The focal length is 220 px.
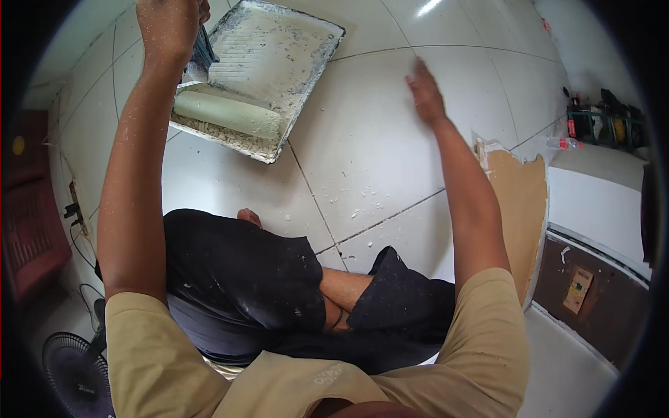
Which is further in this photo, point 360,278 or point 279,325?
point 360,278

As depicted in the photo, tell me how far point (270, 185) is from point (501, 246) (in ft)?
1.470

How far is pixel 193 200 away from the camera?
0.410 metres

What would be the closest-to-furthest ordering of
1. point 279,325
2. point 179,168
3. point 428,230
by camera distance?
point 279,325 < point 179,168 < point 428,230

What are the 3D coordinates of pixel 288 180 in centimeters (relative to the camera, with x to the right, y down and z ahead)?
(-9.0, -7.1, 44.4)

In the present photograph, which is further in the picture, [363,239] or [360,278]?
[363,239]

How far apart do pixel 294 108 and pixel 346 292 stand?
0.395m

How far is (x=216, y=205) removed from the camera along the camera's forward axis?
42.0cm

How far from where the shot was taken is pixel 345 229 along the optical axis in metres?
0.498

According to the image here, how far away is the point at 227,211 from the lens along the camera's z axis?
0.423m

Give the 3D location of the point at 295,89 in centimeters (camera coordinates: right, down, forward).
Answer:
(-7.2, -25.5, 38.0)

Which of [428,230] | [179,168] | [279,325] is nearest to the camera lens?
[279,325]

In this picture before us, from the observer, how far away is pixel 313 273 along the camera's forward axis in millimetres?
420

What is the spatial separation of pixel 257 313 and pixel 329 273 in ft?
0.646

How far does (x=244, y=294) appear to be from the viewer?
27.6 centimetres

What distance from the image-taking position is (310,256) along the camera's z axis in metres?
0.423

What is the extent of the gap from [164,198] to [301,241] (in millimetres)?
348

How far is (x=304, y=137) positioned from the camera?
0.429 m

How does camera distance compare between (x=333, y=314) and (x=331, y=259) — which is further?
(x=331, y=259)

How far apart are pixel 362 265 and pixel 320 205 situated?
0.621 feet

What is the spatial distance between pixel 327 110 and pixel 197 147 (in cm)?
29.8

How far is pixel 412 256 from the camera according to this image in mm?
555

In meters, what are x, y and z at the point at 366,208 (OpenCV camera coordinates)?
(0.081, -0.012, 0.497)
